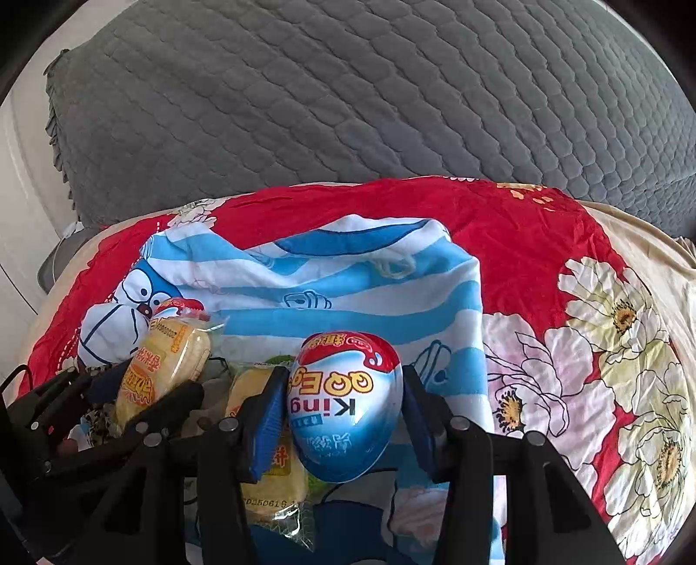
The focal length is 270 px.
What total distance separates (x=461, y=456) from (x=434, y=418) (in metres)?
0.019

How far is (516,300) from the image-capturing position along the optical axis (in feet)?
0.588

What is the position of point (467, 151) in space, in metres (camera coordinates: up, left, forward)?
(0.240, -0.192, 0.340)

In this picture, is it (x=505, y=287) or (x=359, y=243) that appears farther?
(x=505, y=287)

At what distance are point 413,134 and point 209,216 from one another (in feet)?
1.059

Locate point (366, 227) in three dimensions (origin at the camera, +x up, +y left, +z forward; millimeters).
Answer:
(44, -11, 150)

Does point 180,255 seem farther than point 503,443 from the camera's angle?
Yes

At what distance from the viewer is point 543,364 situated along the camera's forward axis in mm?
144

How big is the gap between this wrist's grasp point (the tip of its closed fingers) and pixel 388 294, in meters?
0.074

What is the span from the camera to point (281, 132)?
343 millimetres

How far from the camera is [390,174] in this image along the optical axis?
15.00 inches

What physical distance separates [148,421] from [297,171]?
1.317ft

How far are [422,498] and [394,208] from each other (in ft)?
0.818

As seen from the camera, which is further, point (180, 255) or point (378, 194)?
point (378, 194)

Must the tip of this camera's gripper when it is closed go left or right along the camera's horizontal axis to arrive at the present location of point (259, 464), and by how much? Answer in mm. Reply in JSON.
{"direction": "left", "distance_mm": 27}

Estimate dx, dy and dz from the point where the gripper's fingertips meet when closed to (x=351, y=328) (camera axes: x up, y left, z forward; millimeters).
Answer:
(19, -2, 51)

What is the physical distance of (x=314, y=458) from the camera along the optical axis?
85mm

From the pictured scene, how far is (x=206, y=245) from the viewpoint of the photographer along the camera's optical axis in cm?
18.4

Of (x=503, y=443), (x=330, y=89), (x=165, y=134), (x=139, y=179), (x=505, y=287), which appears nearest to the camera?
(x=503, y=443)

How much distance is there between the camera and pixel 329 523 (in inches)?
4.17

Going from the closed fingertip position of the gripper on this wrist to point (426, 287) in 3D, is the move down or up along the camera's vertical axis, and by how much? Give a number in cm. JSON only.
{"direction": "up", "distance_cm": 4.7}

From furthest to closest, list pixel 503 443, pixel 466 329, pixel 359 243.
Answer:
pixel 359 243
pixel 466 329
pixel 503 443

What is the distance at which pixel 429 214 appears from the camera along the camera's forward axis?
24.6cm

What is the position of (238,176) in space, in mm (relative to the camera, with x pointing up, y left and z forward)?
(218, 185, 394)

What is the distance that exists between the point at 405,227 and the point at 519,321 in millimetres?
113

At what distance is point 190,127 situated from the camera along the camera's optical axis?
0.326m

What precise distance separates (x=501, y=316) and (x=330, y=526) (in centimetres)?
18.0
